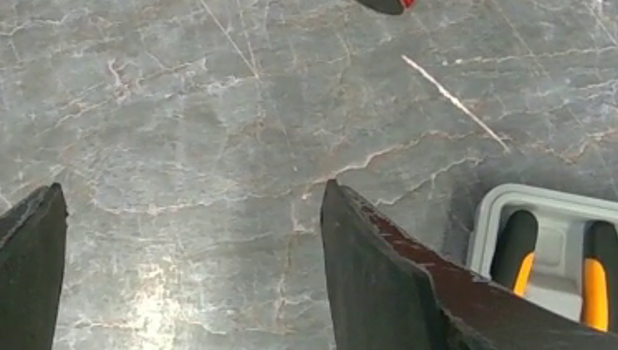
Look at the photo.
Between point <463, 281> and point <209, 314>, which is nearer the lens? Answer in a sentence.
Point <463, 281> is nearer.
Tell me the distance from the viewpoint to point <5, 38>. Answer in a sentence.
It's roughly 36.0 cm from the lens.
Assess if point <555, 176> is at a larger distance from the camera than point <2, 252>. (yes/no)
Yes.
Estimate the true distance between point <463, 281> and point <617, 7>. Answer in a sentence.
My estimate is 32.6 cm.
Estimate the distance from the camera to point <617, 7>. Tell me briefly.
38.1 cm.
is the camera less than 90 cm away from point <214, 158>
(yes/no)
Yes.
